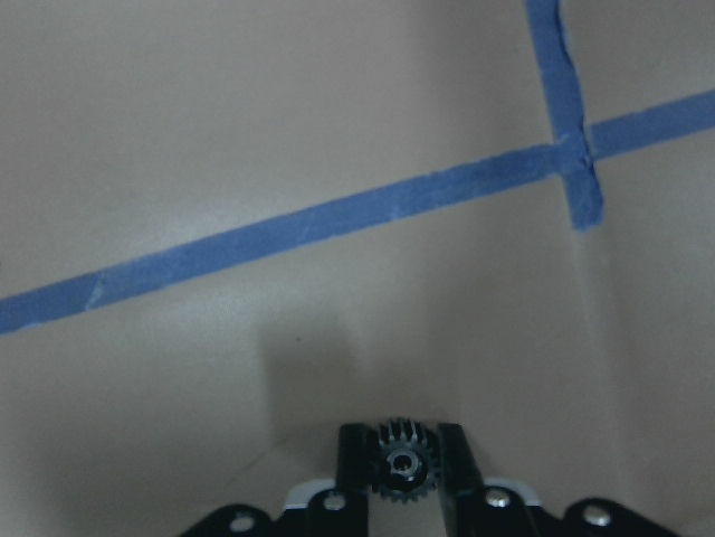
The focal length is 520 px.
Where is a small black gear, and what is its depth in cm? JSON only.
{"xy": [406, 461], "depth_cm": 14.1}
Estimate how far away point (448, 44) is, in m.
0.138
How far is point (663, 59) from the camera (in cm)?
13.9
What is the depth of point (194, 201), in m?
0.144
